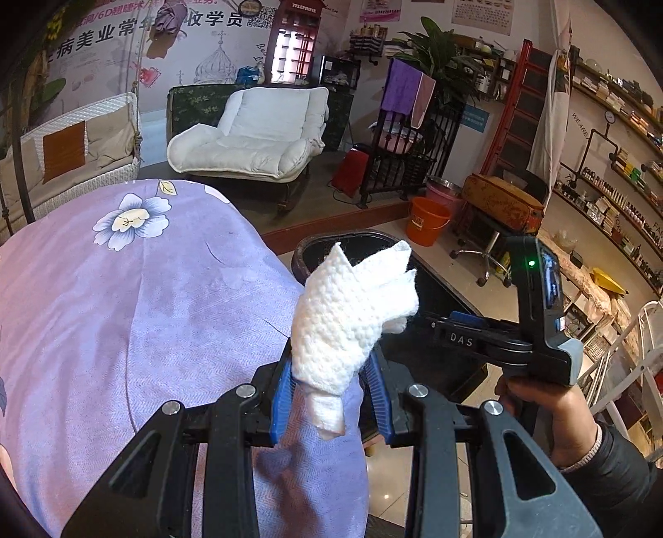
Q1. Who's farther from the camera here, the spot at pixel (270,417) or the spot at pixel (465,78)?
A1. The spot at pixel (465,78).

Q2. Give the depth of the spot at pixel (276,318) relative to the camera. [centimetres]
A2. 20.9 cm.

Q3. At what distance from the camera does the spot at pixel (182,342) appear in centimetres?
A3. 17.3 cm.

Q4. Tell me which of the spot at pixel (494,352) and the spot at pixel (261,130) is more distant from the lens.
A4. The spot at pixel (261,130).

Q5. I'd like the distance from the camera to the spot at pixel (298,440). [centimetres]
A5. 14.2 cm.

